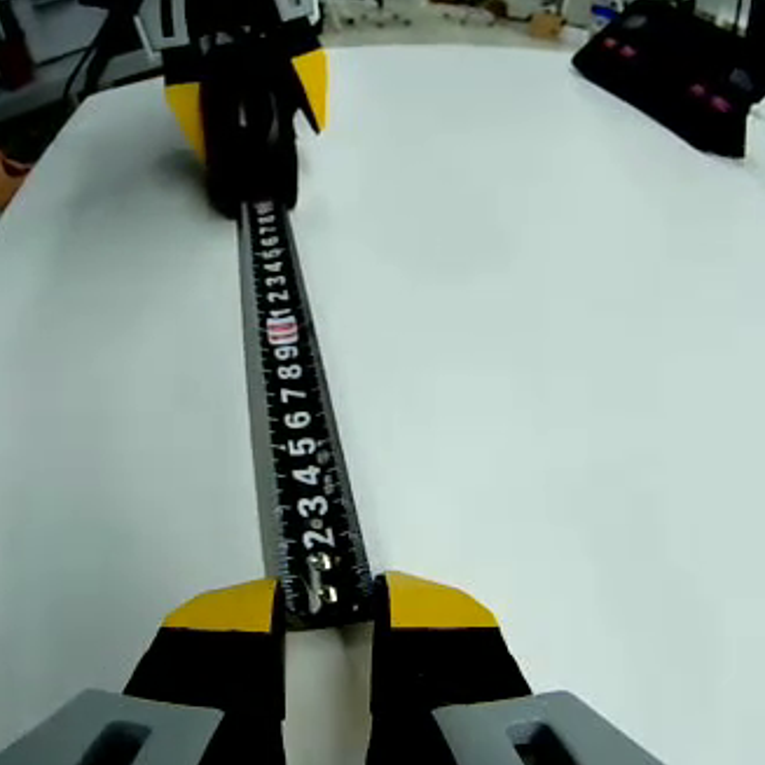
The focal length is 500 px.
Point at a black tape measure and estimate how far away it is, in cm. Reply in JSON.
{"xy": [321, 569], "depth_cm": 11.7}
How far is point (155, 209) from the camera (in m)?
0.267
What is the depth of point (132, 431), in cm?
16.1
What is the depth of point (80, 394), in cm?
17.4
